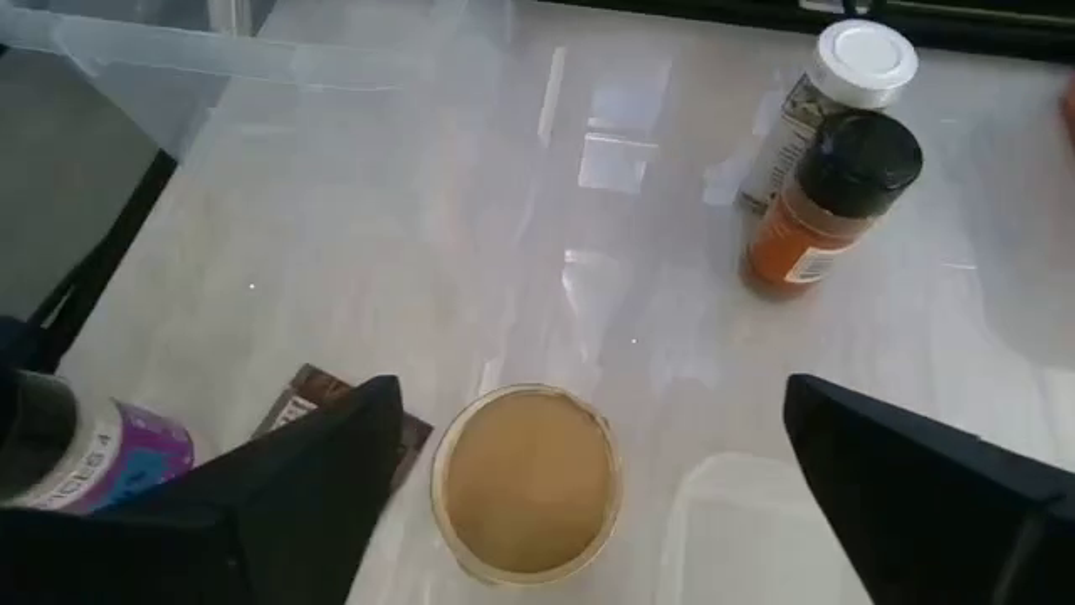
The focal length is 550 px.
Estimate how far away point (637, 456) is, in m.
0.276
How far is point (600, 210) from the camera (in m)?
0.342
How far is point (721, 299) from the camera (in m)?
0.315
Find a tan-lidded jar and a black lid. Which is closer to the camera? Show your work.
Tan-lidded jar: at (528, 484), depth ≈ 16.7 cm
Black lid: at (860, 165), depth ≈ 22.5 cm
Compare the depths: 16.7 < 22.5
Closer to the camera: tan-lidded jar
